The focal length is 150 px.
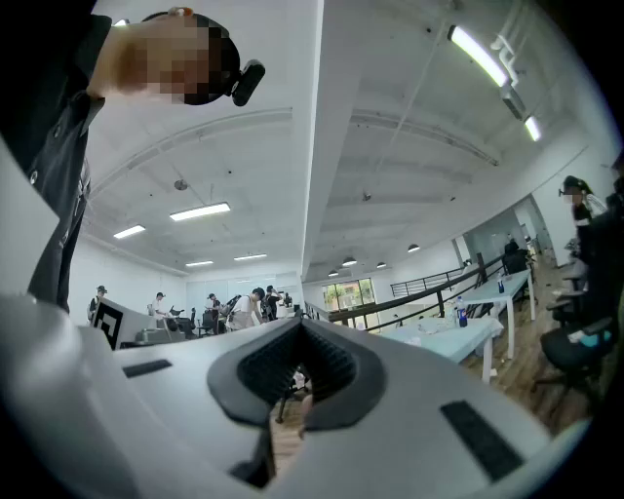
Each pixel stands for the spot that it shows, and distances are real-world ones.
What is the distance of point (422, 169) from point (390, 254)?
5.52m

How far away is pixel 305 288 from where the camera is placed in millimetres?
7744

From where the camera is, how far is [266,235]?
5344mm

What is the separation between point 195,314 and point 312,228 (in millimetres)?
6087

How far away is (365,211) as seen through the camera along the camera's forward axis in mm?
4600

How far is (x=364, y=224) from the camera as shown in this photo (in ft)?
17.92

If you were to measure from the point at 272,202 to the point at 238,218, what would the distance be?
4.007 ft

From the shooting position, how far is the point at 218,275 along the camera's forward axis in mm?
5594

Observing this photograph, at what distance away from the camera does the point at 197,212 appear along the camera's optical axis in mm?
2181

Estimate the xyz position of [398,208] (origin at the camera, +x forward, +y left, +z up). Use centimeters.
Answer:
(455.8, -324.5, 141.0)

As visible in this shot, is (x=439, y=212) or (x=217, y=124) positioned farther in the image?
(x=439, y=212)

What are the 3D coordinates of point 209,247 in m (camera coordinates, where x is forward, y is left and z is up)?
(5.277, 3.818, 0.055)

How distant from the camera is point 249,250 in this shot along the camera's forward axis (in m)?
5.86

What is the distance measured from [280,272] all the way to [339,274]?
3.26 meters

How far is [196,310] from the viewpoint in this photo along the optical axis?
4.92 metres

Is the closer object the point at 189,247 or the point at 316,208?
the point at 316,208

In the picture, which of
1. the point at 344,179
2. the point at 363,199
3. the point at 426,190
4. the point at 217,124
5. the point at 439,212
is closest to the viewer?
the point at 217,124

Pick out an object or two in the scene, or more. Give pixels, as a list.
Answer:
- table [458,335]
